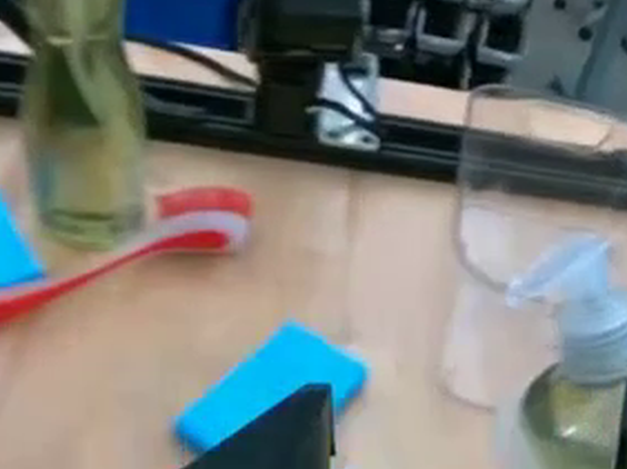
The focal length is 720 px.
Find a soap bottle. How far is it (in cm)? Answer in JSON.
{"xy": [83, 116], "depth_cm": 43.9}
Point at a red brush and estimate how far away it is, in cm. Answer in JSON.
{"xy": [203, 214], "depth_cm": 49.8}
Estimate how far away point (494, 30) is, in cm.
230.1
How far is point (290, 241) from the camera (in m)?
0.542
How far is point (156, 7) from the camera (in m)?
2.152
